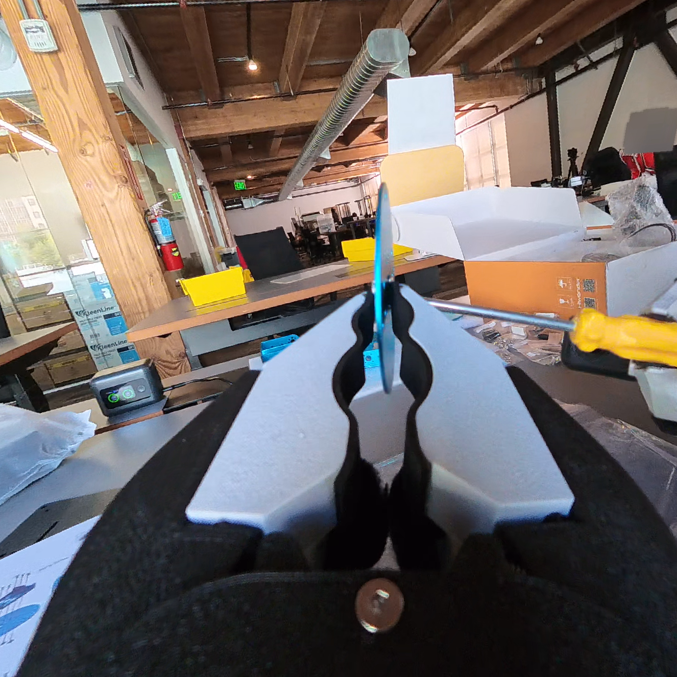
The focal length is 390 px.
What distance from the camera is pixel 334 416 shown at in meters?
0.083

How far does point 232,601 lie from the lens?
0.053 m

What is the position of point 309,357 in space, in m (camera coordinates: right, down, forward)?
(-0.006, 0.005, 0.101)

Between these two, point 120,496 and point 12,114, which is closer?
point 120,496

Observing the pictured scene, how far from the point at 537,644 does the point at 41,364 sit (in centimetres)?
483.0

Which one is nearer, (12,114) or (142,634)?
(142,634)

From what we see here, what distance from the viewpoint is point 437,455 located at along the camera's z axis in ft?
0.238

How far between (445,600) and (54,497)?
1.567 ft

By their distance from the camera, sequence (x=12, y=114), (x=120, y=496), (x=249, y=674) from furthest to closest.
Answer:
(x=12, y=114) → (x=120, y=496) → (x=249, y=674)

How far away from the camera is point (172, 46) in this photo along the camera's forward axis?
5214 millimetres

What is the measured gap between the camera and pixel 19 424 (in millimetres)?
467

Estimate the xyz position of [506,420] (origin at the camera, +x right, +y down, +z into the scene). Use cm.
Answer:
(3.5, 1.7, 7.8)

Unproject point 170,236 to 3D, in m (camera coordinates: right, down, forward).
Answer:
(-1.005, -0.629, 2.590)

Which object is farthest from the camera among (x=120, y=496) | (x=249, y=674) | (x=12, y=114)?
(x=12, y=114)

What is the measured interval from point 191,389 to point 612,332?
598mm

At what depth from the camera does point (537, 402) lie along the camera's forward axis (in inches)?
3.18

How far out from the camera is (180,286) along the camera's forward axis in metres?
3.028

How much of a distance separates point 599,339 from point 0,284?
477.3 centimetres

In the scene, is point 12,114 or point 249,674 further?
point 12,114

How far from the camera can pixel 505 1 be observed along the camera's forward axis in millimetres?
4500

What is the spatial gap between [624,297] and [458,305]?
1.250 feet

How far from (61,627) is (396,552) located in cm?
20.8

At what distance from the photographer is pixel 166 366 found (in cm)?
266.2
